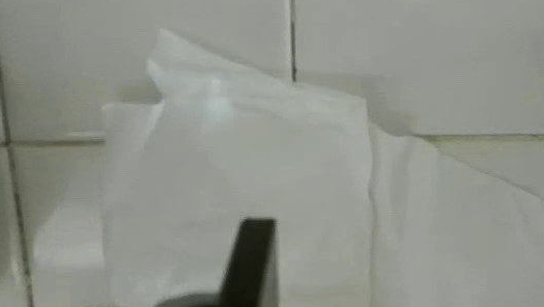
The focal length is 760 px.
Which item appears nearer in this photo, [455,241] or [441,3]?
[441,3]

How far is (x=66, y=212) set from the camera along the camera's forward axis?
0.311 m

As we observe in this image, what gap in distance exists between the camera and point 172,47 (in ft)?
0.948

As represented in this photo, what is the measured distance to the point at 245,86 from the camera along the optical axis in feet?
0.958

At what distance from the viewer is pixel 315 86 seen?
11.45 inches

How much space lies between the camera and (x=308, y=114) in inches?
11.59

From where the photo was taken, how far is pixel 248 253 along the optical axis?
14.1 cm

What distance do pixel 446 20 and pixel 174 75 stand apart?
0.104 meters

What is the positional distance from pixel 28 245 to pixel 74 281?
23mm

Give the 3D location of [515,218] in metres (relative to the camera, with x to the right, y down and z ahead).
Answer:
(0.099, 0.026, 0.302)

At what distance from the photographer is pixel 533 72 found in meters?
0.285

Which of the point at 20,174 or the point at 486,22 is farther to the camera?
the point at 20,174

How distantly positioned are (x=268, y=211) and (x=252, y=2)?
8.2 centimetres

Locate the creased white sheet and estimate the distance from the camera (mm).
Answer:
[246, 202], 306 mm

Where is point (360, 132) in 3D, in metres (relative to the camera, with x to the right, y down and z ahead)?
(0.035, -0.008, 0.295)

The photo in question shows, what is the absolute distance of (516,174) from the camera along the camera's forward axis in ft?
0.975
